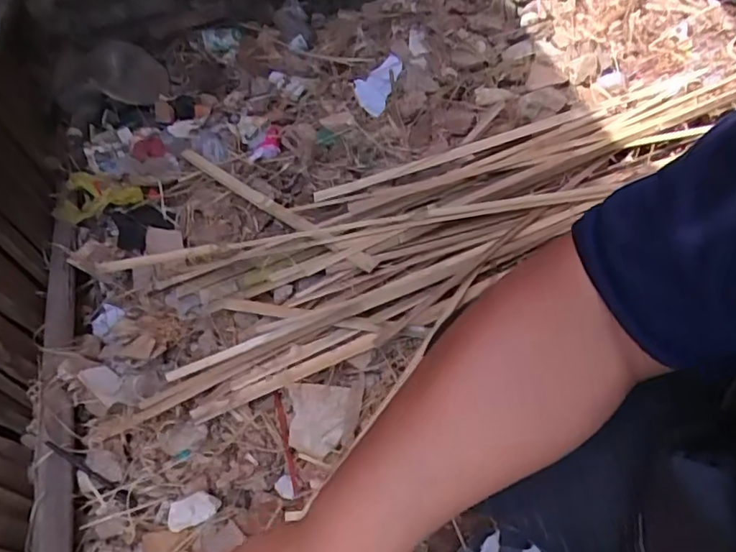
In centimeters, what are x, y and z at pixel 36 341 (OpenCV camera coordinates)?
(-52.8, 10.5, 94.0)

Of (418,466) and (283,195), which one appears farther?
(283,195)

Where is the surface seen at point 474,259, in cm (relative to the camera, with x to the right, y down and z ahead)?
(16.8, -2.6, 90.4)

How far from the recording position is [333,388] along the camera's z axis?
83.1 cm

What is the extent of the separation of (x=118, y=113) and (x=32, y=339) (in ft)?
1.973

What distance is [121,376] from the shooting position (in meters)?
0.907

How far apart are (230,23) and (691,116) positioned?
3.394 ft

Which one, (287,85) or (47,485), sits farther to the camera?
(287,85)

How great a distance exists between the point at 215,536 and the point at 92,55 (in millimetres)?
1107

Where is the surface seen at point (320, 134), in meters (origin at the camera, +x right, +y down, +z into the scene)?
(-0.095, -0.288, 1.171)

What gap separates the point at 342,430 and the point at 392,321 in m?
0.179

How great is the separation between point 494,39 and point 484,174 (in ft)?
1.673

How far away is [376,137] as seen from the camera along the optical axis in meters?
1.153

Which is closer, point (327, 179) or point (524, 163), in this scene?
point (524, 163)

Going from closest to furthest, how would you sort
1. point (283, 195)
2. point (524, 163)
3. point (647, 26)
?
point (524, 163) < point (283, 195) < point (647, 26)

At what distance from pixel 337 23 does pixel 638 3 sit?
29.13 inches

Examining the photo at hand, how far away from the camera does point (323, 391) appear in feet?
2.690

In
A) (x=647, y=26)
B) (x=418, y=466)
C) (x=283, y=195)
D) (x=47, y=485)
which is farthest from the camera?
(x=647, y=26)

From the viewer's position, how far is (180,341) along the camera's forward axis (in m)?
0.960

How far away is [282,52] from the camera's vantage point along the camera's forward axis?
4.591ft

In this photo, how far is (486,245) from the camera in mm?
912

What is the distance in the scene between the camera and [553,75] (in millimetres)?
1193

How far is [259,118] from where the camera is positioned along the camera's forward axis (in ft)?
4.047
